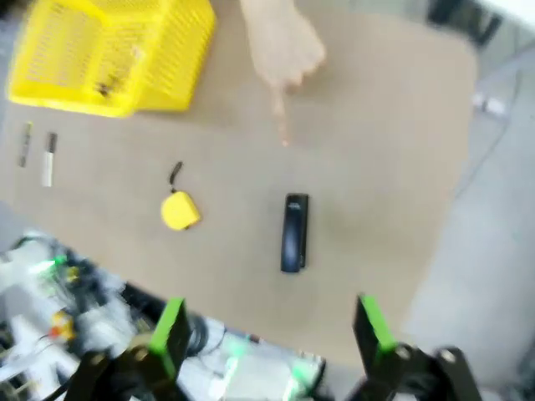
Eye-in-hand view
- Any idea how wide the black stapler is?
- 3.4 centimetres.
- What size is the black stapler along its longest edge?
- 11.5 centimetres.
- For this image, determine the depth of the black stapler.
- 42.7 centimetres.
